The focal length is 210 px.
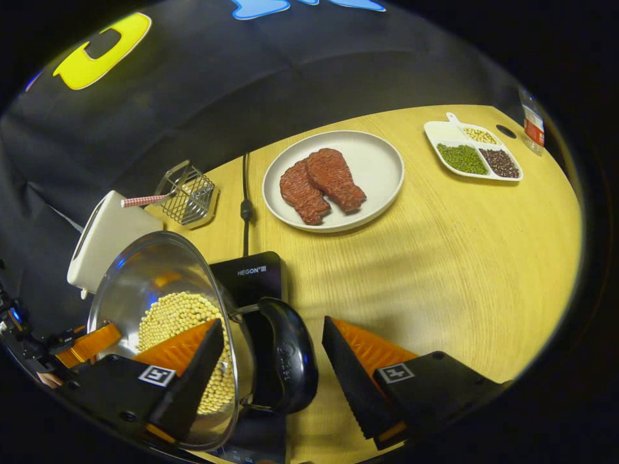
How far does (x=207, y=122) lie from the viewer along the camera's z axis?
35.2cm

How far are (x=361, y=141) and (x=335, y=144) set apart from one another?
0.155 feet

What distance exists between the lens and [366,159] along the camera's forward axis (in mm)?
294

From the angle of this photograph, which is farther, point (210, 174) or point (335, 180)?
point (210, 174)

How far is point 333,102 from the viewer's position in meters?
0.361

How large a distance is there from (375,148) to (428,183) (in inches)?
4.10

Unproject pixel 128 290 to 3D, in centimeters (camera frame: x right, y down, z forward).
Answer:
(-24.5, 9.4, 19.2)

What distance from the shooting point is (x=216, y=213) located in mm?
350

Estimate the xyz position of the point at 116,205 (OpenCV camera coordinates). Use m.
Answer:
(-0.362, -0.064, 0.261)

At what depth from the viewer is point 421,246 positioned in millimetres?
205

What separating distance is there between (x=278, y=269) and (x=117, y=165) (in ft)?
1.804

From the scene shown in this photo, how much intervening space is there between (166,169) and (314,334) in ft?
1.740

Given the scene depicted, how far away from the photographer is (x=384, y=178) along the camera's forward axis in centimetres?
26.3

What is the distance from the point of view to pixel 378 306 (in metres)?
0.189

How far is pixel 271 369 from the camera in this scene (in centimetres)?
13.3

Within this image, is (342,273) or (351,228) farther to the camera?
(351,228)

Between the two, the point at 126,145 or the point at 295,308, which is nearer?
the point at 295,308

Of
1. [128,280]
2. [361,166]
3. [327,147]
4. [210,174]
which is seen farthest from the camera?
[210,174]

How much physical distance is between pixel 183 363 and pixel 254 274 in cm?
12.9

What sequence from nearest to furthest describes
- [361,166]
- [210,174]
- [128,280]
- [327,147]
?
[128,280], [361,166], [327,147], [210,174]

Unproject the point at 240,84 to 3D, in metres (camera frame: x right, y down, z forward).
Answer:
(-0.117, -0.340, 0.295)

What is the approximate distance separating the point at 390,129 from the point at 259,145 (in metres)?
0.291

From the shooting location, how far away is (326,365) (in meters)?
0.167
